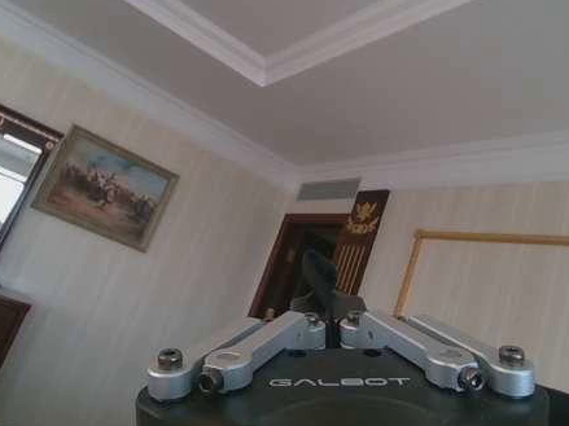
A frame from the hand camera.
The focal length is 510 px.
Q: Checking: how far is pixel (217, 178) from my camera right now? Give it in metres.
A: The camera is 3.87 m from pixel (217, 178).
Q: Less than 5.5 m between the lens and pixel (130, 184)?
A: Yes
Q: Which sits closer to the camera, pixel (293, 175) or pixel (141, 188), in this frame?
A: Pixel (141, 188), it seems.
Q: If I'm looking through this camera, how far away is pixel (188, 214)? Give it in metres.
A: Looks like 3.75 m.
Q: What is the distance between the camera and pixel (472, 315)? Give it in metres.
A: It's about 2.38 m away.
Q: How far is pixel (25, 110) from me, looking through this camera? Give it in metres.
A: Somewhere near 3.18 m.
